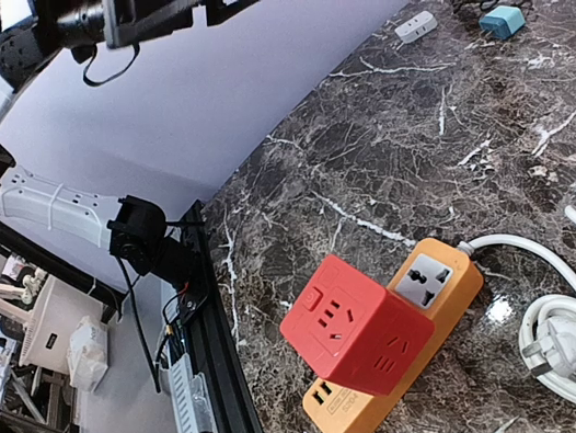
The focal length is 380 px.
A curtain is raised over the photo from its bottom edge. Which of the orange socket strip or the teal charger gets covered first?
the orange socket strip
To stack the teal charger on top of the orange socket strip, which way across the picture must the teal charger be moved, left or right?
left
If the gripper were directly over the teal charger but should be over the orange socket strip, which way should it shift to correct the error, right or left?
left
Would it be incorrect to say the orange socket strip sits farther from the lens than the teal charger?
yes
